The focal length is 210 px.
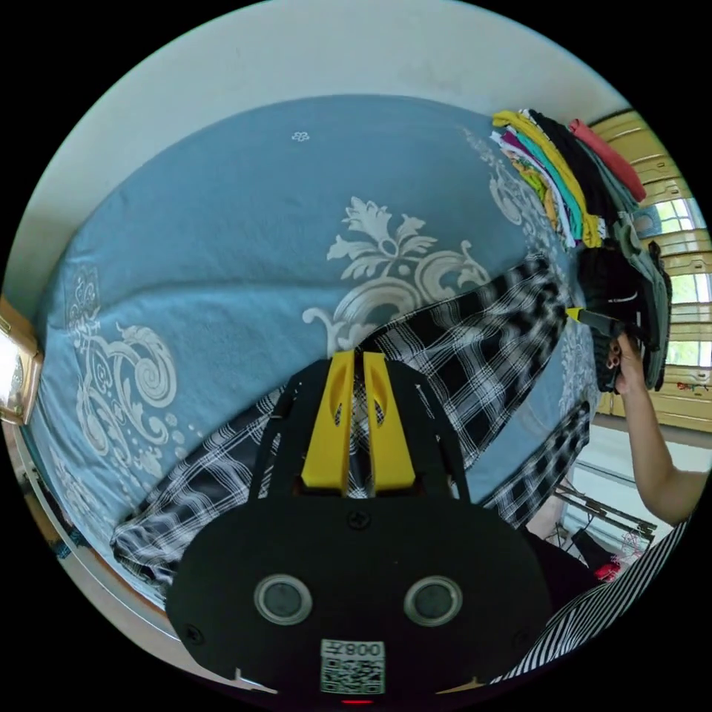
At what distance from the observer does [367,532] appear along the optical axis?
0.145ft

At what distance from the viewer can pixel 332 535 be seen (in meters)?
0.04

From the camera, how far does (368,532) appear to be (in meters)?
0.04

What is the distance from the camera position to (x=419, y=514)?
4.8cm

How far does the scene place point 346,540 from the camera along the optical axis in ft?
0.14

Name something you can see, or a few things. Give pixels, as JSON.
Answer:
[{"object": "wooden-framed clock", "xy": [13, 371]}]

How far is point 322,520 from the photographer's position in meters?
0.05

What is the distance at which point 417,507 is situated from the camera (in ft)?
0.16
